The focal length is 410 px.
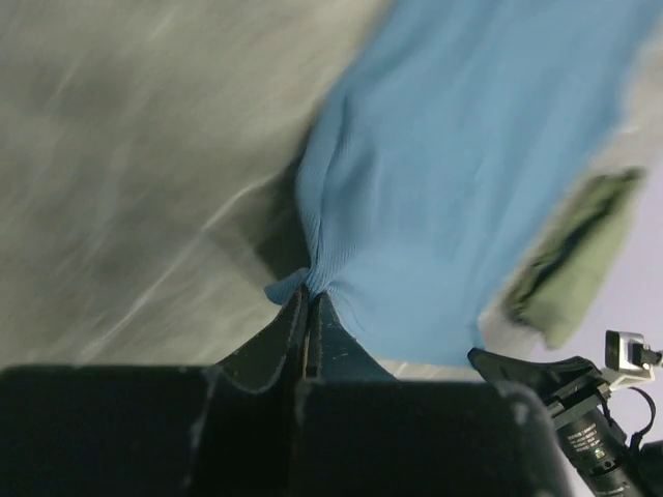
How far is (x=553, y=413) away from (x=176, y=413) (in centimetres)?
47.0

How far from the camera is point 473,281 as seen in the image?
0.405m

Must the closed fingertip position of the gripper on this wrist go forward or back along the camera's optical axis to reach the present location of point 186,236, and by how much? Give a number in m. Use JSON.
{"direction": "forward", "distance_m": 0.033}

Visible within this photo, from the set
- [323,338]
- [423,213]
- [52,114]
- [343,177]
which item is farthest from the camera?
[423,213]

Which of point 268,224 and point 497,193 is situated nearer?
point 268,224

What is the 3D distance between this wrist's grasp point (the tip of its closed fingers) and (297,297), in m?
0.017

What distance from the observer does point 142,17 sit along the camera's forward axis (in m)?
0.133

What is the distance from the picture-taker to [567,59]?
0.332 metres

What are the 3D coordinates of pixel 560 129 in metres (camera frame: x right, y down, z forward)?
(0.222, -0.117, 0.386)

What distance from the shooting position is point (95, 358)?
0.182 meters

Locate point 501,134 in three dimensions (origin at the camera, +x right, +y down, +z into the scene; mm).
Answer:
(134, -91, 314)

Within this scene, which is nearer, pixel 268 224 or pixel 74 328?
pixel 74 328

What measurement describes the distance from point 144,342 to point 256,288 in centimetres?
6.2

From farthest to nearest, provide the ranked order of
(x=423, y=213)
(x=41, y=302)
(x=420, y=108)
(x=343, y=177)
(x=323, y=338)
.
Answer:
1. (x=423, y=213)
2. (x=420, y=108)
3. (x=343, y=177)
4. (x=41, y=302)
5. (x=323, y=338)

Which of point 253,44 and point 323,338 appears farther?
point 253,44

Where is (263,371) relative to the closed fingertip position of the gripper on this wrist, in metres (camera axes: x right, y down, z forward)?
(-0.007, 0.005, -0.073)

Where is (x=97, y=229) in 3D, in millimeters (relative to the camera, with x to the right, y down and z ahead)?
(-90, -8, 156)

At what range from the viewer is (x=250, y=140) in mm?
180

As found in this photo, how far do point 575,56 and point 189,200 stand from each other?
13.56 inches

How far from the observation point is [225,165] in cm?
17.8

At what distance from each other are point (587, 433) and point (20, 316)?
1.554ft

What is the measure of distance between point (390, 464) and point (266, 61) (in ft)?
0.559

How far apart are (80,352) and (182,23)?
0.465ft

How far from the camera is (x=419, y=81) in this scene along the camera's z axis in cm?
22.2

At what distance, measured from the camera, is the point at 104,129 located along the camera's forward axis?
0.142 metres

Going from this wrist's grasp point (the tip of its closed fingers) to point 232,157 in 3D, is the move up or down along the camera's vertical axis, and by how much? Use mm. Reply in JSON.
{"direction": "up", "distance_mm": 59}

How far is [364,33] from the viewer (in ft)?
0.629
